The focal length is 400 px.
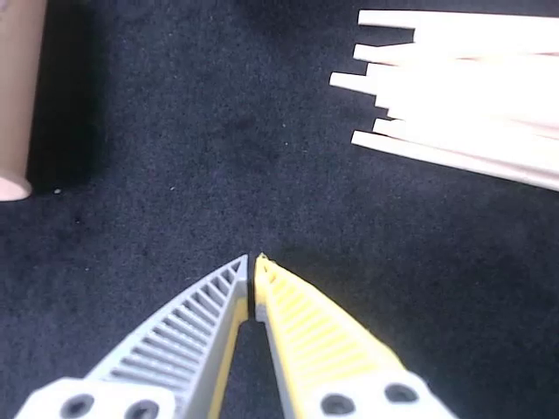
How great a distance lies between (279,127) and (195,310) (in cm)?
7.2

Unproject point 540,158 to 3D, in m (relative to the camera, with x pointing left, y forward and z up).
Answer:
(-0.086, 0.127, 0.015)

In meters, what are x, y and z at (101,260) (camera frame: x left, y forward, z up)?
(0.061, 0.144, -0.020)

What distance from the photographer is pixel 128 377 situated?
0.082 m

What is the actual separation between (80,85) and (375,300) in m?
0.134

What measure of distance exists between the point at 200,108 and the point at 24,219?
0.077 m

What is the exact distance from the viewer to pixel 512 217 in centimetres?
13.4

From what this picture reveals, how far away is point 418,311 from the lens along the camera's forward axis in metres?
0.132

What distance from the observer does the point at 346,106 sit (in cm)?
14.2

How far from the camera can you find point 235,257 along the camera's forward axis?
0.139m

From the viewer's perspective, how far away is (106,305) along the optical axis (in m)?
0.141

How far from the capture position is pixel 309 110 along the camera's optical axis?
14.4 cm

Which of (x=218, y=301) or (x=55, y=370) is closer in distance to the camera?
(x=218, y=301)

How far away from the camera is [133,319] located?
0.140m

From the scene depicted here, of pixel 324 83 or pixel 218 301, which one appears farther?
pixel 324 83

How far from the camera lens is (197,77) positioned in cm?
14.9

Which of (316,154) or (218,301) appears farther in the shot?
(316,154)

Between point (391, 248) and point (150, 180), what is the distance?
8.9 centimetres

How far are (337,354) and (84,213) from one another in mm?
106

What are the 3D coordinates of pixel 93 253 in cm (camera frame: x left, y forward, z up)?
(6.4, 14.4, -1.8)

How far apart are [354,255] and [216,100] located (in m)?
0.075
